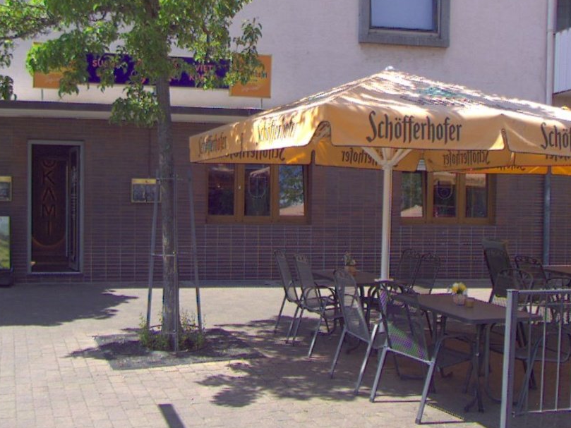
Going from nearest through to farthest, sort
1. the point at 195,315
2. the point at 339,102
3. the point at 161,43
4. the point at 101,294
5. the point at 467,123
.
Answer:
the point at 339,102 → the point at 467,123 → the point at 161,43 → the point at 195,315 → the point at 101,294

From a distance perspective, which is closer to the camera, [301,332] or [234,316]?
[301,332]

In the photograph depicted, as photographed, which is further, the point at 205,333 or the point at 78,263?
the point at 78,263

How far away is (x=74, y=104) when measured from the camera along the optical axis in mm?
10753

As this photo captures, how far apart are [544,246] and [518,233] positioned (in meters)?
0.66

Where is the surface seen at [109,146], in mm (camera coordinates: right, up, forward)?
(-3034, 1115, 11684)

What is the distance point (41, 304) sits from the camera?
8921 millimetres

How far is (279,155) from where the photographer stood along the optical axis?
25.9 feet

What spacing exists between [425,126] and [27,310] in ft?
18.8

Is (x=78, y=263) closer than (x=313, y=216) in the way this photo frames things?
Yes

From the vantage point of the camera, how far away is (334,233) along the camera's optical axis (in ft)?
42.4

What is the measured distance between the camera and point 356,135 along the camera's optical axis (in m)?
4.87

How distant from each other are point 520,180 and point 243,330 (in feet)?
26.9

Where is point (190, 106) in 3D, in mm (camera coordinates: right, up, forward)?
(-1569, 1687, 11272)

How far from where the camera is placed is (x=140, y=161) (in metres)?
11.8

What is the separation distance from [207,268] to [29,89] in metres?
4.24

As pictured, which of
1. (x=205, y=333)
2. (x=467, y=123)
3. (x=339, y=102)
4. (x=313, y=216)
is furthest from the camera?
(x=313, y=216)

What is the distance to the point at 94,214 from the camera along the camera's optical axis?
11.7 metres

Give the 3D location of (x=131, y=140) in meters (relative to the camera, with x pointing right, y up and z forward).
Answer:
(-2.66, 1.22, 11.80)

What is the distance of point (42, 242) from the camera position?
1499 centimetres

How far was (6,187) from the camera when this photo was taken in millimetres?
11175

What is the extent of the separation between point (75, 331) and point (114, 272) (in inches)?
176

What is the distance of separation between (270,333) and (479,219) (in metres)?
7.27
